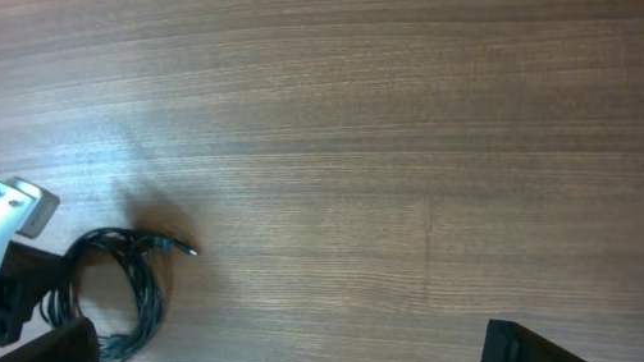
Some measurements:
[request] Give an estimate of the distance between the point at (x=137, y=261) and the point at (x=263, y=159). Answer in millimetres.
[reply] 167 mm or so.
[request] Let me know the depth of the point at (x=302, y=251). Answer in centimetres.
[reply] About 39.6 cm.
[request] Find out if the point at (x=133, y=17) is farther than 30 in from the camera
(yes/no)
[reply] No.
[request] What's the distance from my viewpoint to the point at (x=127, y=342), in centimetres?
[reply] Roughly 40.7 cm.
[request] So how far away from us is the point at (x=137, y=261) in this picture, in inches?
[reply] The point at (x=137, y=261) sits about 16.2 in away.
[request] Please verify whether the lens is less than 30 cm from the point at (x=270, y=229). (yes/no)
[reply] No.
